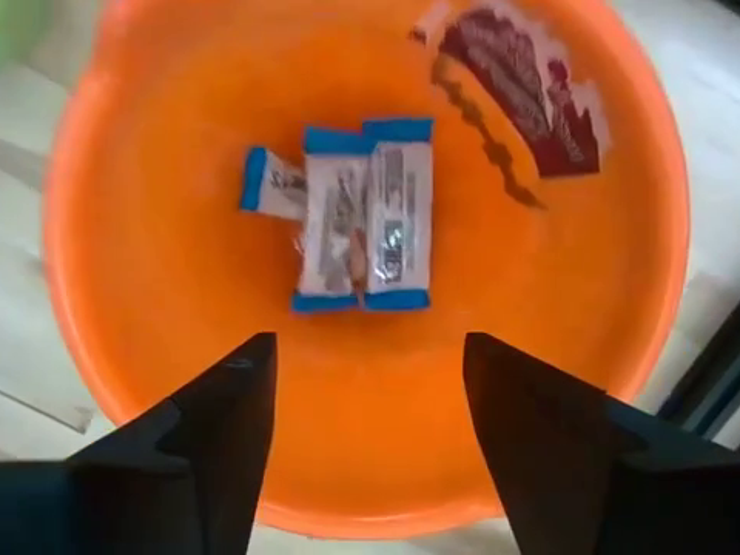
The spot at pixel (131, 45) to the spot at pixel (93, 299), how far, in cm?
About 6.7 cm apart.
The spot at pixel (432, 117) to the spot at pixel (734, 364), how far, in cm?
About 20.9 cm apart.
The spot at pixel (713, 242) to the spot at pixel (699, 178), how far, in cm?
About 3.6 cm apart.
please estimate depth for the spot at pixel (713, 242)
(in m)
The depth is 0.274 m.
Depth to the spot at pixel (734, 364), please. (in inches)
Somewhere near 10.9 in.
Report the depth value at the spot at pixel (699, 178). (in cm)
Around 26.6 cm.
